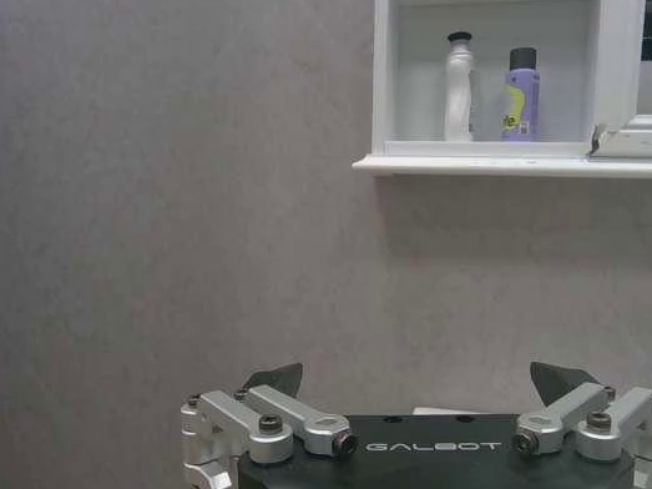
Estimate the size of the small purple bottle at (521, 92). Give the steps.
True size: about 11.8 cm
Edges: (519, 139), (524, 47)
Size in the image = sqrt((524 - 519)^2 + (139 - 47)^2) = 92 px
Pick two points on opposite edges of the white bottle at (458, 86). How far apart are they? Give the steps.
True size: about 14.5 cm
Edges: (458, 33), (458, 140)
Size in the image = 140 - 33 = 107 px
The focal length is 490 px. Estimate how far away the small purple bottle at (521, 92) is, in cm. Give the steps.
Distance from the camera = focal length * true size / size in the image = 490 * 11.8 / 92 = 62.8 cm
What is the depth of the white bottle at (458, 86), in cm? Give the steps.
Distance from the camera = focal length * true size / size in the image = 490 * 14.5 / 107 = 66.4 cm
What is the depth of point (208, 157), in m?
0.796
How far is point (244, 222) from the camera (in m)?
0.797
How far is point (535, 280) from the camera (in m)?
0.719
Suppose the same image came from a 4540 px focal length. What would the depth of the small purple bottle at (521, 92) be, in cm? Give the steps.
Distance from the camera = focal length * true size / size in the image = 4540 * 11.8 / 92 = 582.3 cm
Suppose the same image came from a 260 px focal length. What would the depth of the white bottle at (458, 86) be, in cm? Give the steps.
Distance from the camera = focal length * true size / size in the image = 260 * 14.5 / 107 = 35.2 cm
